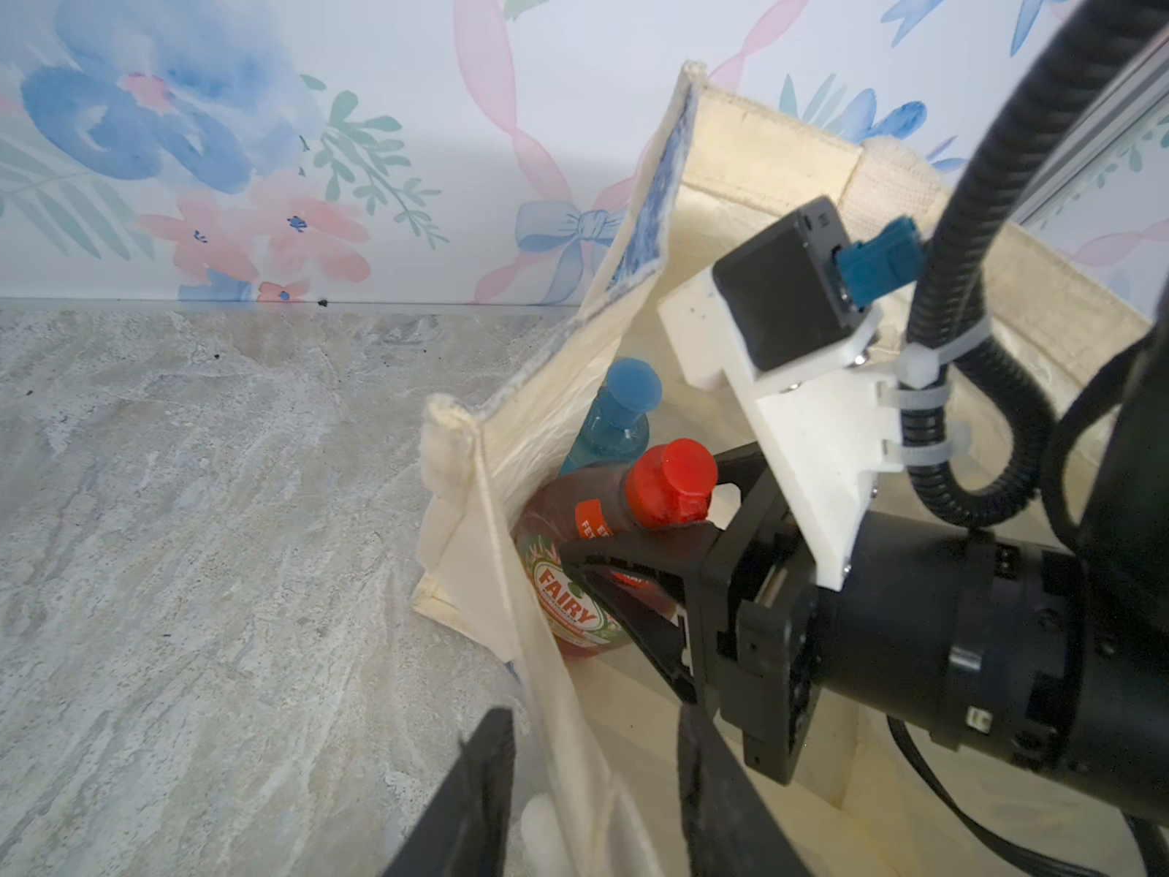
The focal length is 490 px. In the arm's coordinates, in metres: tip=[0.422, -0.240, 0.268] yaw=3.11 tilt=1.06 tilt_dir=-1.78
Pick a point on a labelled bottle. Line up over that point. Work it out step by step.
Labelled bottle: pixel (568, 609)
Spot straight below the gripper: (476, 763)
Gap right in the image ≈ 0.034 m
Gap up in the image ≈ 0.067 m
Image right, in the arm's axes = (cos(yaw), sin(yaw)) = (cos(3.11), sin(3.11)) = (-1.000, 0.032)
Image up, in the arm's axes = (-sin(yaw), cos(yaw)) = (-0.032, -1.000)
Move = gap right × image right + gap up × image up = 0.034 × (-1.000, 0.032) + 0.067 × (-0.032, -1.000) = (-0.036, -0.066) m
New position = tip + move = (0.422, -0.240) + (-0.036, -0.066) = (0.386, -0.306) m
Distance to move = √((-0.036)² + (-0.066)²) = 0.075 m
Lined up to begin with (within 0.02 m)? 0.075 ≥ 0.02, so no
